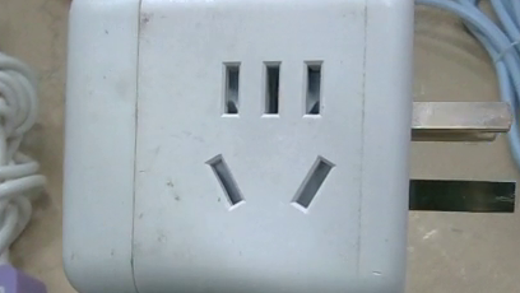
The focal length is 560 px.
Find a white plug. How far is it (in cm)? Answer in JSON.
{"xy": [238, 112], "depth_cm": 8.6}
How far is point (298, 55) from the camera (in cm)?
8.4
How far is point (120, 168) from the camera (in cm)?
8.9
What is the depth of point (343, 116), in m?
0.083
